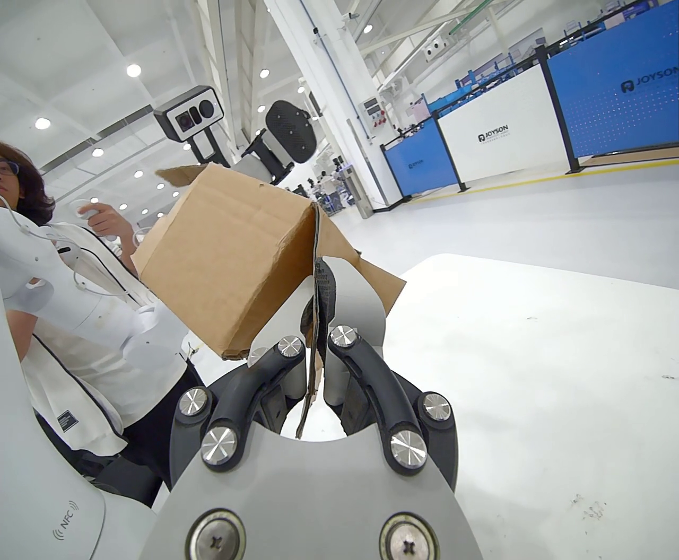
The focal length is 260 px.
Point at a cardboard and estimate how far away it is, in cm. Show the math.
Pixel: (232, 254)
Edge pixels: (194, 331), (309, 201)
Apparent span = √((309 − 194)² + (331 − 201)²) = 174 px
Physical span ≈ 8.1 cm
Depth = focal length × physical span ÷ apparent span = 260 × 8.1 ÷ 174 = 12.1 cm
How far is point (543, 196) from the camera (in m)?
2.130
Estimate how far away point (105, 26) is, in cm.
266.6
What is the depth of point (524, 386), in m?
0.310
